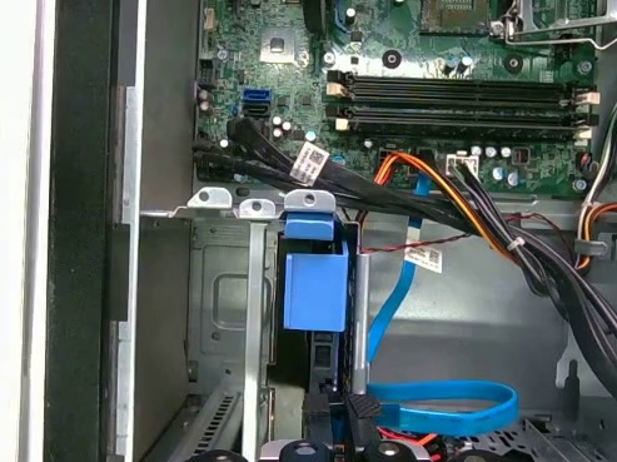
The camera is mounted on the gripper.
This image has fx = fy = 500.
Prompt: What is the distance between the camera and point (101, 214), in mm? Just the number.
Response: 156

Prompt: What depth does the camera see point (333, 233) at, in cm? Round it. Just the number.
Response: 17

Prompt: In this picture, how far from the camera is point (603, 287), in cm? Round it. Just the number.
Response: 28

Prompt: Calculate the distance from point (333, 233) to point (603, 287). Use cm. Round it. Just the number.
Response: 19

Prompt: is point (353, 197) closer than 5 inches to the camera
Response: No.

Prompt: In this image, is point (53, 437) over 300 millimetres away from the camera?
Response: No.

